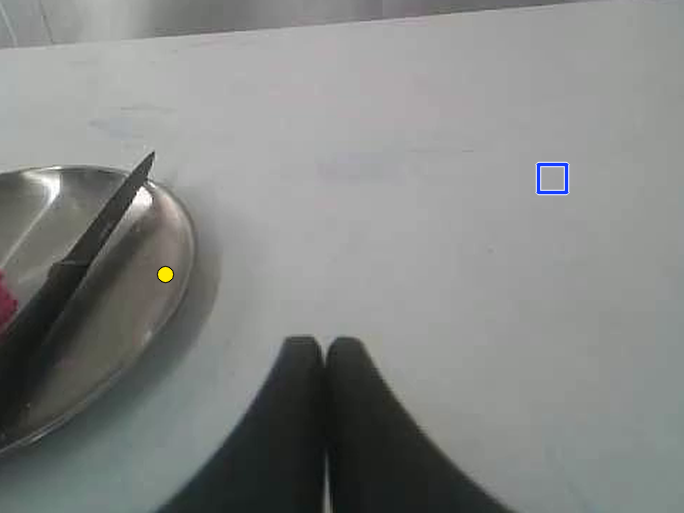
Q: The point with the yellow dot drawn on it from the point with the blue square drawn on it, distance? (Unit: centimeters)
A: It's about 24.8 cm.
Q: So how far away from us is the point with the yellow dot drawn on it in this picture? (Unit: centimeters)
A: 40.2 cm.
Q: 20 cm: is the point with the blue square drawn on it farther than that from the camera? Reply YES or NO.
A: YES
